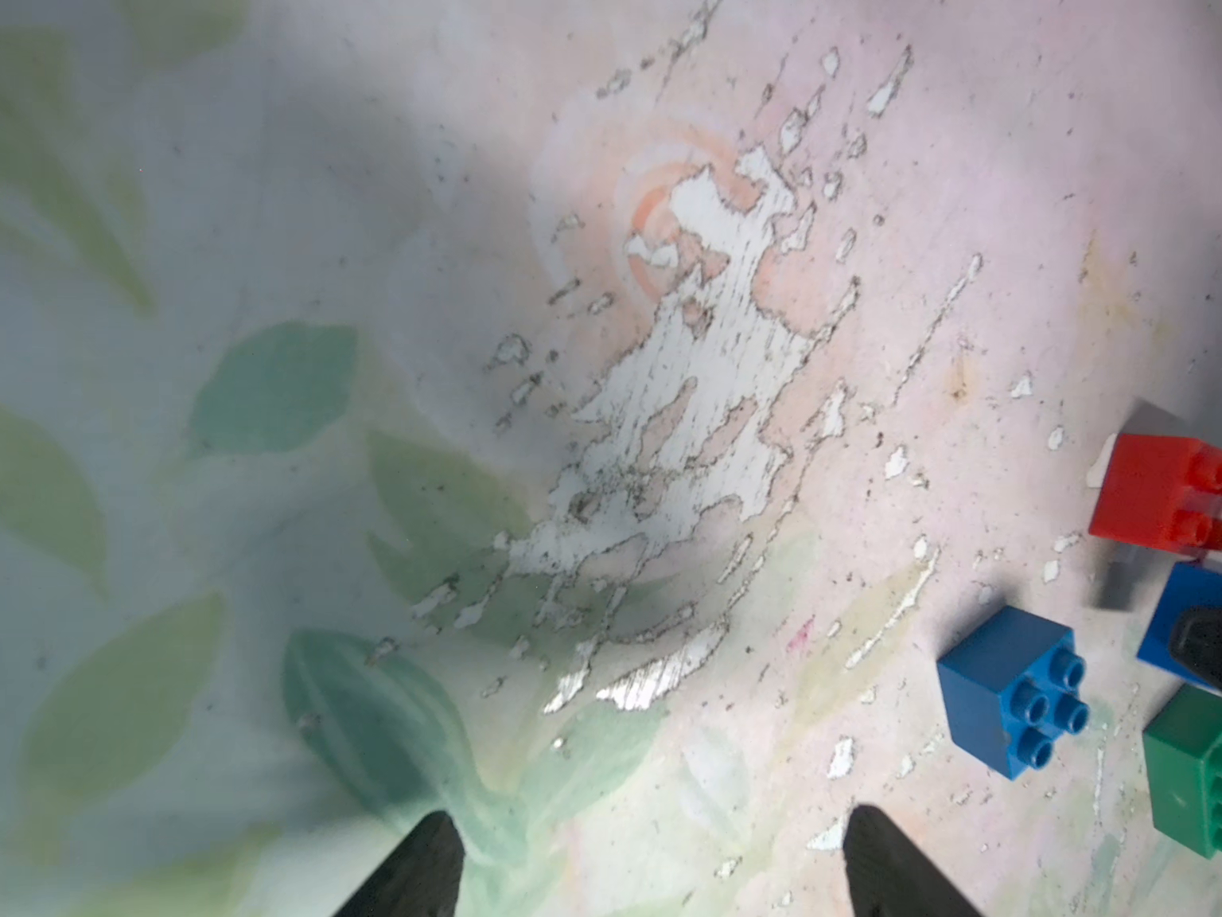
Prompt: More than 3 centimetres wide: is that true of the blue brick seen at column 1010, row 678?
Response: Yep.

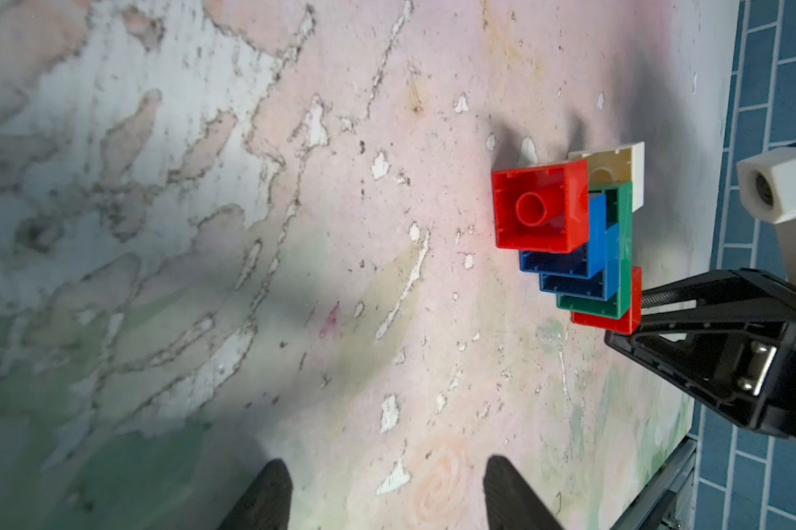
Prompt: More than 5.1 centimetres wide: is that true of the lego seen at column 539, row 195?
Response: Nope.

